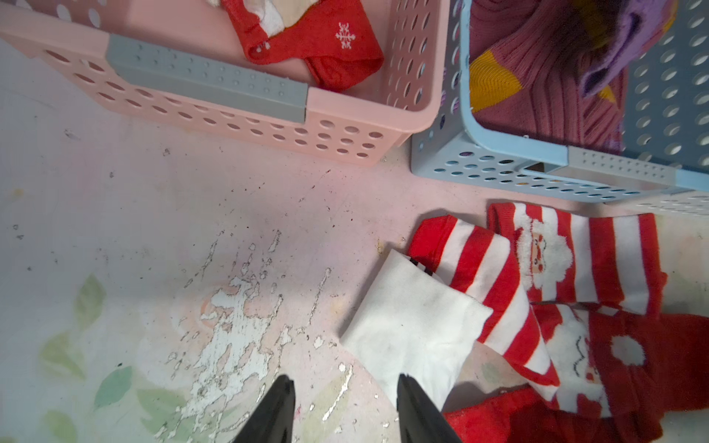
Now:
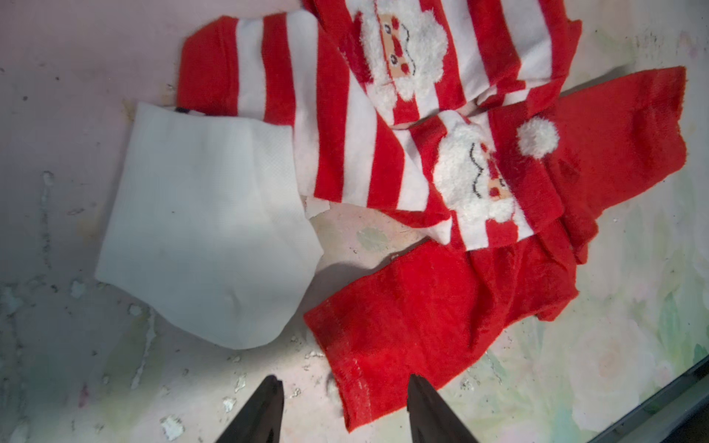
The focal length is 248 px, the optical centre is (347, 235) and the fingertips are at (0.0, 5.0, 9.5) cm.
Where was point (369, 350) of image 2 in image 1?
out of view
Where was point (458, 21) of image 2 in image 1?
[580, 248]
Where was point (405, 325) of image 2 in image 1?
out of view
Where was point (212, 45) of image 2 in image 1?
[438, 228]
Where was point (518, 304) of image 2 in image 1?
out of view
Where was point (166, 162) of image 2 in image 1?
[406, 295]
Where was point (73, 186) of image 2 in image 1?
[338, 280]
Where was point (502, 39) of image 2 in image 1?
[610, 273]
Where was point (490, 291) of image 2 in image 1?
out of view
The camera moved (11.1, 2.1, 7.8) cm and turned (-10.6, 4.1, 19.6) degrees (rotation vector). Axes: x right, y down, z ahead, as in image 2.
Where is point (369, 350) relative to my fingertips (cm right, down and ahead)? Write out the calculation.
In image 1: out of view, so can't triangulate
Depth by eye ~ 13.6 cm
Right of the camera ~ 1.2 cm
Down from the camera ~ 5.9 cm
Offset = (right, down, depth) - fingertips = (1.2, 5.9, 13.6) - (0.0, 5.0, 9.5) = (1.2, 0.9, 4.1) cm
Would closing now pinch that exact spot? no
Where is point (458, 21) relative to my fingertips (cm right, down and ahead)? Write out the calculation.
In image 1: (580, 248)
Lens distortion: small, but non-square pixels can throw off triangulation
Depth by eye ~ 14.9 cm
Right of the camera ~ 6.7 cm
Down from the camera ~ -12.0 cm
Offset = (right, down, depth) - fingertips = (6.7, -12.0, 14.9) - (0.0, 5.0, 9.5) = (6.7, -17.0, 5.4) cm
Would closing now pinch that exact spot? no
